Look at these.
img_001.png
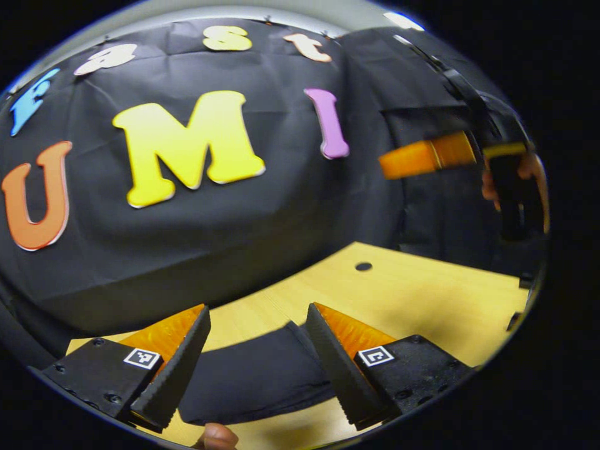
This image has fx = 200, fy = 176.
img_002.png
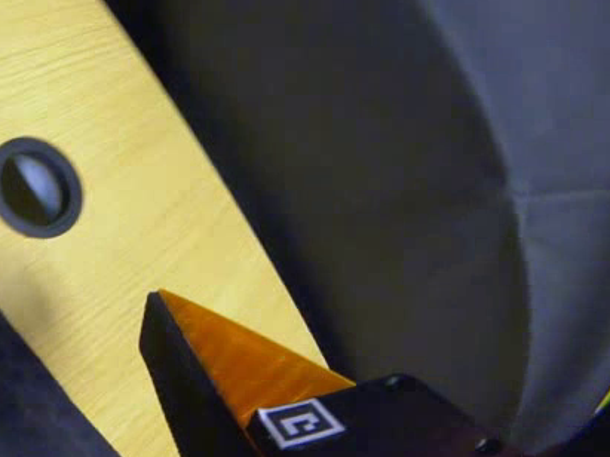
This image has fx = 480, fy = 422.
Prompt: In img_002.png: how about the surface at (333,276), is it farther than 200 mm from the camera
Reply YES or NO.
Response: YES

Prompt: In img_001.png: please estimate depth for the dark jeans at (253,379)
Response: 226 mm

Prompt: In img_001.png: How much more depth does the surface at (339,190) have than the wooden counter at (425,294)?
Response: 279 mm

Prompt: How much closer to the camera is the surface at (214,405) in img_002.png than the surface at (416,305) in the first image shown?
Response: 241 mm

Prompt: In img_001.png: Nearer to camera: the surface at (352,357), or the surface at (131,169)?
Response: the surface at (352,357)

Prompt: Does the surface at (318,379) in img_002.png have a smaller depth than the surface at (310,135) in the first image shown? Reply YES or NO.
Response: YES

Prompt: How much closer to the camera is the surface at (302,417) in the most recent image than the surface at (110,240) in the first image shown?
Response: 191 mm

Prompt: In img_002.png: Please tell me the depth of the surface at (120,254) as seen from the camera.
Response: 317 mm

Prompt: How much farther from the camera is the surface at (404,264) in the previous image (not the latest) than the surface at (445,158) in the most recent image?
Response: 180 mm

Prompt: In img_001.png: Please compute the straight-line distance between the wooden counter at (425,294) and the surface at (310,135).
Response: 563 mm

